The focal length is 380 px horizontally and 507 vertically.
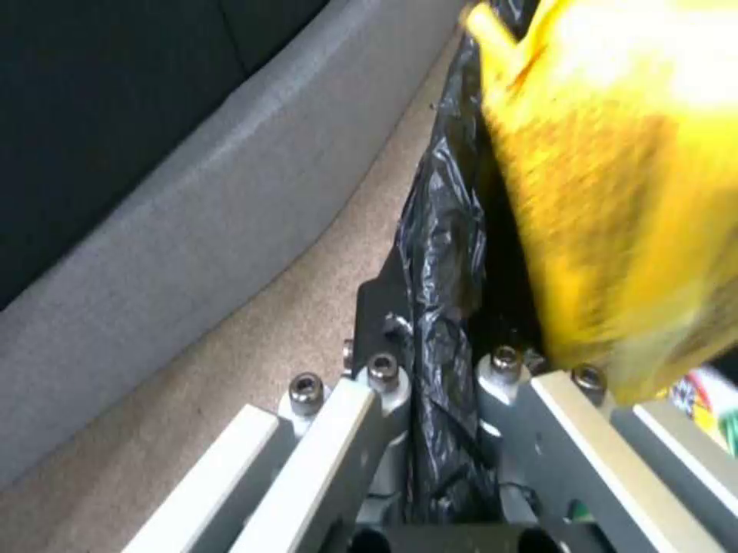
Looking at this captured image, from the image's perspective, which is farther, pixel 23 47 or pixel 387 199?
pixel 387 199

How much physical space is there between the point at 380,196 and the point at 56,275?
36.5cm

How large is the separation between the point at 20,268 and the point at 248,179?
0.601ft

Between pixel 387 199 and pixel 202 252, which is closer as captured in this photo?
pixel 202 252

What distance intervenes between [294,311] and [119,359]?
186mm

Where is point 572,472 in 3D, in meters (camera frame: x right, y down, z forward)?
(0.042, 0.029, 0.076)

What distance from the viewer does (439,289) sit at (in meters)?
0.10

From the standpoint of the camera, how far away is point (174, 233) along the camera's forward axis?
339 mm

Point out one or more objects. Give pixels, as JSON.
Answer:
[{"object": "yellow snack wrapper", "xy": [614, 193]}]

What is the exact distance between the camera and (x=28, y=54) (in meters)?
0.23

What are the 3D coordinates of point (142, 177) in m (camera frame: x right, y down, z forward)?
(-0.191, -0.066, 0.315)

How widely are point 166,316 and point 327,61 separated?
25.9cm

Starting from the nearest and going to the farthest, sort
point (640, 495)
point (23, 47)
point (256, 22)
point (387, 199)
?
point (640, 495)
point (23, 47)
point (256, 22)
point (387, 199)

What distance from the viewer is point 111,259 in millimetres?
311

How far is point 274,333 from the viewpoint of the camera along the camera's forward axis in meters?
0.45

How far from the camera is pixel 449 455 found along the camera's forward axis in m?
0.09

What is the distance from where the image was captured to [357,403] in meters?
0.09

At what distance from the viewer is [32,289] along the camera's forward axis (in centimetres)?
28.1
